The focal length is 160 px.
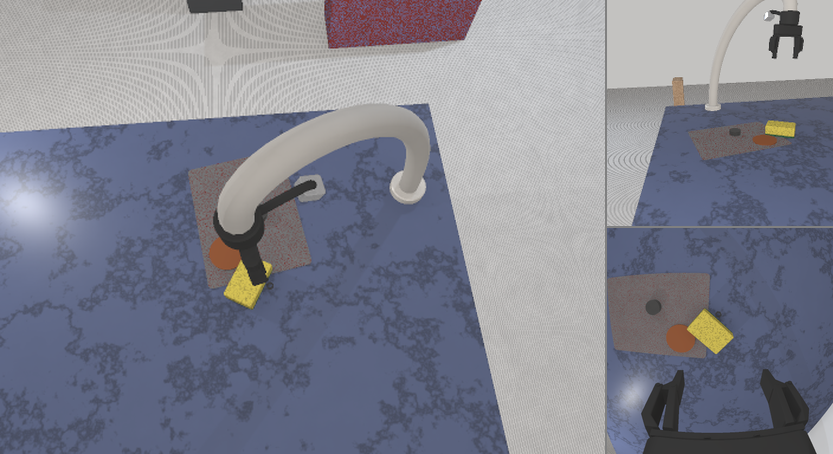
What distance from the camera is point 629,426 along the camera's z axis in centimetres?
65.1

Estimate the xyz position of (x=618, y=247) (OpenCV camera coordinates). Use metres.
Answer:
(-0.305, -0.295, 0.350)

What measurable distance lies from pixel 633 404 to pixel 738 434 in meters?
0.66

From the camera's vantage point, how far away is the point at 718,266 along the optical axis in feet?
1.28

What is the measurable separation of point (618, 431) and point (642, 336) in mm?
695

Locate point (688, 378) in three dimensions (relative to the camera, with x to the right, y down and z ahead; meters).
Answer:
(-0.109, 0.132, 0.523)

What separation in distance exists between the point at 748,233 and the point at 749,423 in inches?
28.05

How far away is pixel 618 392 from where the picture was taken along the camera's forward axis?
1.827ft

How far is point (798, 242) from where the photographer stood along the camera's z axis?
362 millimetres

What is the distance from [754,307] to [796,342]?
0.19 meters

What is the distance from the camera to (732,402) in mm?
566

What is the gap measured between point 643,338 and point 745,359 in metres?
0.34

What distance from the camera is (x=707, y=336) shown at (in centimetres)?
42.2

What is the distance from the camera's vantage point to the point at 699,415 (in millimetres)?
593

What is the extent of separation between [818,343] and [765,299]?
0.846 ft

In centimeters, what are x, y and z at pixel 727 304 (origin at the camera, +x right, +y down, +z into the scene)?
(2.3, -10.2, 43.2)

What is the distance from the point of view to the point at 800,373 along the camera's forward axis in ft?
1.72

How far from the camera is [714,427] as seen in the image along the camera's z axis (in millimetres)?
625
